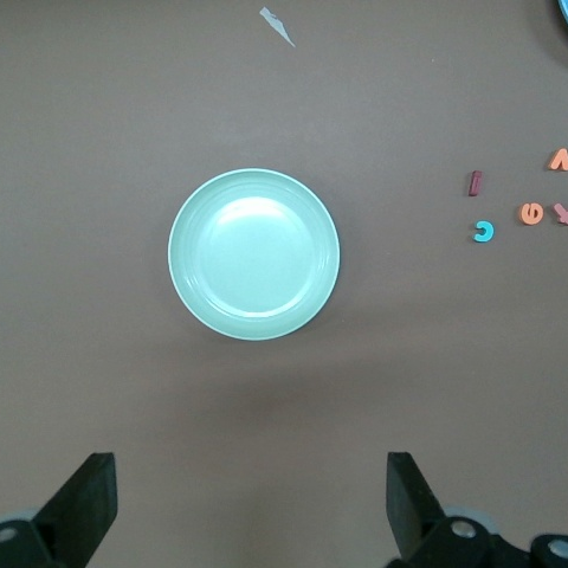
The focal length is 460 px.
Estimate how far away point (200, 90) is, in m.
0.525
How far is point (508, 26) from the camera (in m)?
0.514
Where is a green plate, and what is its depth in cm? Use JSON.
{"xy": [252, 253], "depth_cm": 54.7}
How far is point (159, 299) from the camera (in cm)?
56.1
